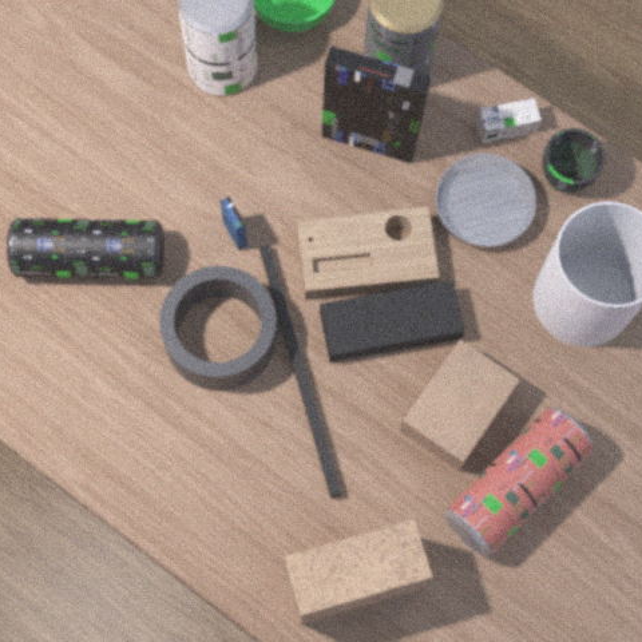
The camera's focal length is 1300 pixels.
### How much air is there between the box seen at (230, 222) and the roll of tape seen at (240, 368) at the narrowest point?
approximately 0.033 m

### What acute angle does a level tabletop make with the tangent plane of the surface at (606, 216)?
approximately 90°

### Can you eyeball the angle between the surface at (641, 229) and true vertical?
approximately 0°

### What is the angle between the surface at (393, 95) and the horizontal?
approximately 90°

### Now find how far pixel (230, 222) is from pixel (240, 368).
approximately 0.135 m

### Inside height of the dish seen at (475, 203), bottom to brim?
approximately 0.015 m

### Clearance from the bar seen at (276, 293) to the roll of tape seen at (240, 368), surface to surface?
approximately 0.005 m

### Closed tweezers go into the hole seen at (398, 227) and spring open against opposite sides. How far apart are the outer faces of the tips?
approximately 0.025 m

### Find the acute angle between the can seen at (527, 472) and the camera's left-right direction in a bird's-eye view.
approximately 44°

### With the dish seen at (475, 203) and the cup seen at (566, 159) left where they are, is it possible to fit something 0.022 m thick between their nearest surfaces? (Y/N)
N

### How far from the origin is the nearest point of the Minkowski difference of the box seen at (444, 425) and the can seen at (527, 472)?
approximately 0.017 m

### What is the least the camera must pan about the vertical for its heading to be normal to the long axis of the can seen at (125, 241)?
approximately 1°

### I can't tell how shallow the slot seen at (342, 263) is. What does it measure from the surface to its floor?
approximately 0.010 m

